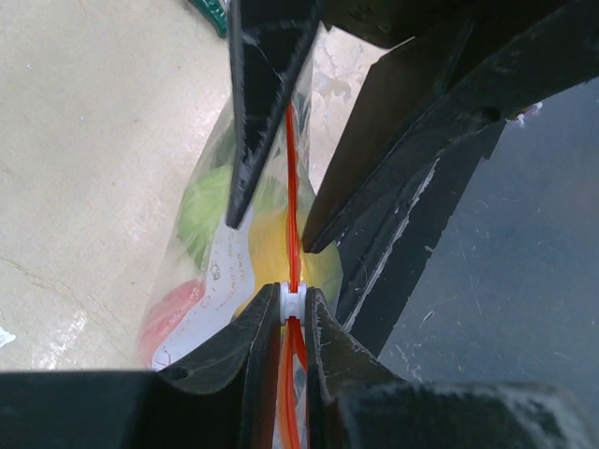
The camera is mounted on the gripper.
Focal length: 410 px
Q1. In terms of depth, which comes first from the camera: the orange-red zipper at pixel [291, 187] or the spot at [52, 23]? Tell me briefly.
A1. The orange-red zipper at pixel [291, 187], I think.

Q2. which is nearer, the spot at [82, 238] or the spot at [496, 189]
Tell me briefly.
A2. the spot at [82, 238]

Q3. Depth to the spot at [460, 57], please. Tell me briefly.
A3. Somewhere near 8.9 centimeters.

